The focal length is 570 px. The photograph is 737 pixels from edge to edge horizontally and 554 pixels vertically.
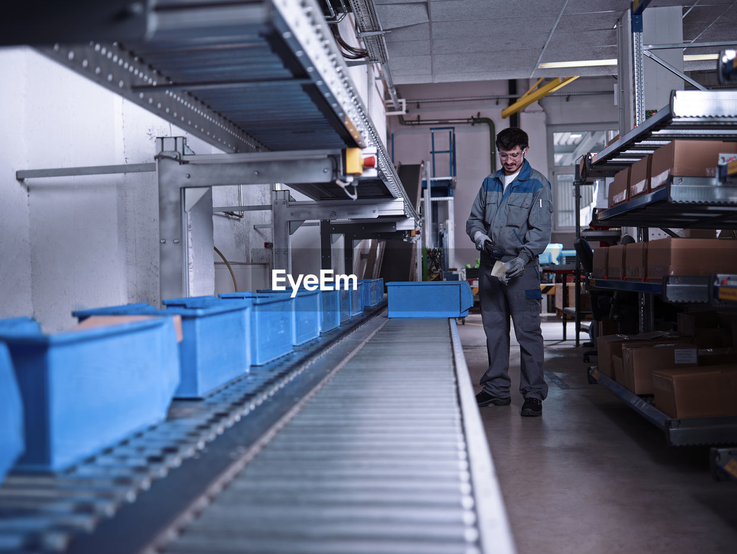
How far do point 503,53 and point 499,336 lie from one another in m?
4.87

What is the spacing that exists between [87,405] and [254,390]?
590 mm

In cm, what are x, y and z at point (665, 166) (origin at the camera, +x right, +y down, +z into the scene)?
(137, -51, 265)

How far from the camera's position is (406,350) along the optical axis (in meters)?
2.31

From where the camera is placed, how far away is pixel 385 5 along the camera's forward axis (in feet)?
18.4

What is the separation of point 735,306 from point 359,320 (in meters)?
1.86

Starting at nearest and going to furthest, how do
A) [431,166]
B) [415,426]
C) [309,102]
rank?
[415,426]
[309,102]
[431,166]

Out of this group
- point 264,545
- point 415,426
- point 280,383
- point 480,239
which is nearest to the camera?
point 264,545

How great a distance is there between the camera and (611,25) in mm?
6110

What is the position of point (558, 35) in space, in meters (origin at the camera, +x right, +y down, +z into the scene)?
(2.16, -2.74, 6.52)

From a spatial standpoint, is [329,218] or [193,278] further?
[329,218]

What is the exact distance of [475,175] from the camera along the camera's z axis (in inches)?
500

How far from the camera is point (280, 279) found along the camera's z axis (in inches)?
151

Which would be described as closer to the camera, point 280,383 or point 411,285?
point 280,383

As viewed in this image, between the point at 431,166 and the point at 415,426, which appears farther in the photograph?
the point at 431,166

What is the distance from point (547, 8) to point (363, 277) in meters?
4.90

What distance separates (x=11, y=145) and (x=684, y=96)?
4.07 m

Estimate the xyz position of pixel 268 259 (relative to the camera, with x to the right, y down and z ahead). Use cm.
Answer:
(-125, -22, 713)

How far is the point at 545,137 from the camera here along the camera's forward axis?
12349 millimetres

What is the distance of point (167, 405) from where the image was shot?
1.20 metres

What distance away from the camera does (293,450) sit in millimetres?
1090

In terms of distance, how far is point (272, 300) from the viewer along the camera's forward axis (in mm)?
1831

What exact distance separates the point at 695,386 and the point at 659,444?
66cm
